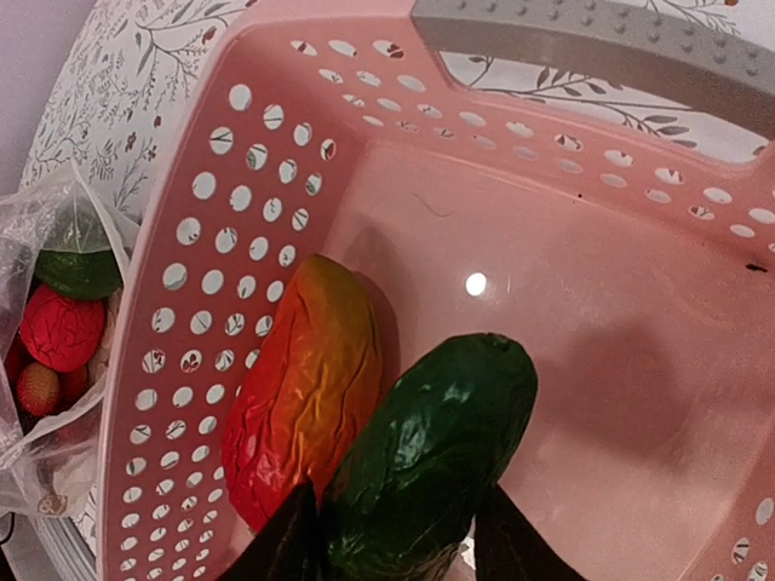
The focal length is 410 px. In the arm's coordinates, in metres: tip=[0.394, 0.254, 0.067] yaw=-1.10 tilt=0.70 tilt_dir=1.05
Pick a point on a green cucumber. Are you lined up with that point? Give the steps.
Green cucumber: pixel (436, 449)
Going straight down, the gripper lands at: (395, 499)
Gap right in the picture ≈ 0.017 m
Gap up in the picture ≈ 0.020 m
Picture right, in the arm's axes = (cos(yaw), sin(yaw)) = (cos(-1.10), sin(-1.10)) = (0.454, -0.891)
Picture up, in the arm's axes = (-sin(yaw), cos(yaw)) = (0.891, 0.454)
Move = gap right × picture right + gap up × picture up = 0.017 × (0.454, -0.891) + 0.020 × (0.891, 0.454) = (0.026, -0.006) m
New position = tip + move = (0.394, 0.254) + (0.026, -0.006) = (0.420, 0.248) m
Distance to move = √(0.026² + (-0.006)²) = 0.027 m
Lined up (within 0.02 m)? 0.027 ≥ 0.02, so no
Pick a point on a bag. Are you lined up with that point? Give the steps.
Bag: pixel (49, 327)
Going straight down, the gripper lands at: (395, 499)
Gap right in the picture ≈ -0.260 m
Gap up in the picture ≈ 0.046 m
Picture right, in the arm's axes = (cos(yaw), sin(yaw)) = (cos(-1.10), sin(-1.10)) = (0.454, -0.891)
Picture up, in the arm's axes = (-sin(yaw), cos(yaw)) = (0.891, 0.454)
Move = gap right × picture right + gap up × picture up = -0.260 × (0.454, -0.891) + 0.046 × (0.891, 0.454) = (-0.077, 0.253) m
New position = tip + move = (0.394, 0.254) + (-0.077, 0.253) = (0.317, 0.507) m
Distance to move = √((-0.077)² + 0.253²) = 0.264 m
Lined up (within 0.02 m)? 0.264 ≥ 0.02, so no
